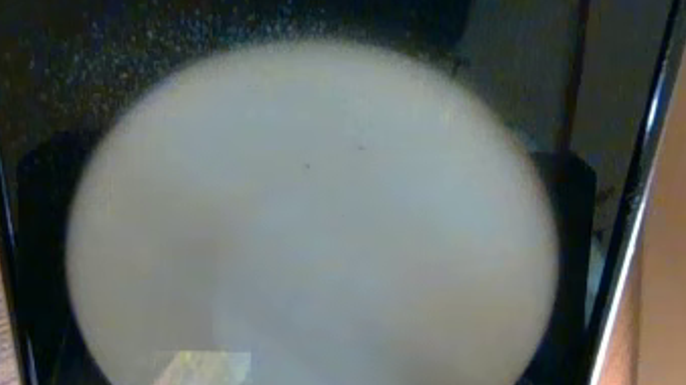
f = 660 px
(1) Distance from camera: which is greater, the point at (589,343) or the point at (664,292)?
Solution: The point at (664,292).
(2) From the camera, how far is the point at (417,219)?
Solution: 7.3 centimeters.
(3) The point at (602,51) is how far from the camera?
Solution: 7.0 centimeters.
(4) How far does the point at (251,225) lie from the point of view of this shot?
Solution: 7.2 centimeters.
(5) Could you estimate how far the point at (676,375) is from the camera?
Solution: 85.1 centimeters.
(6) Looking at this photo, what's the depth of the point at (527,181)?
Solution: 7.3 centimeters.
